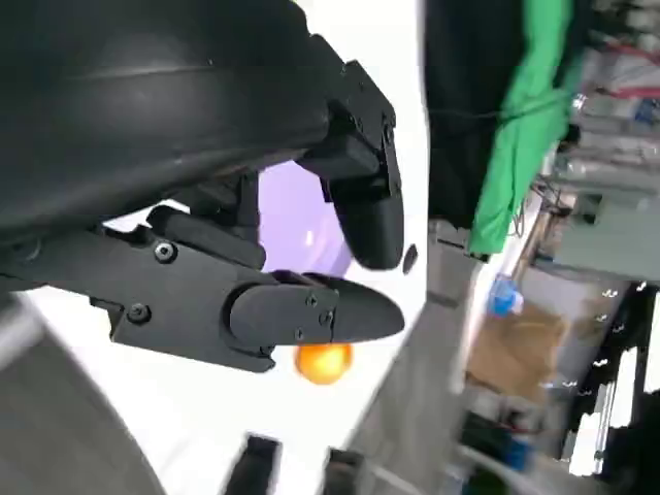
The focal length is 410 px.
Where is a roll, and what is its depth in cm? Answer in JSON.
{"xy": [325, 361], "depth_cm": 45.2}
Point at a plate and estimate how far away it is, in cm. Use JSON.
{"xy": [300, 221], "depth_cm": 39.9}
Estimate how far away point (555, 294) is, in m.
5.890
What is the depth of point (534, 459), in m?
5.130
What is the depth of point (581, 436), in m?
4.858
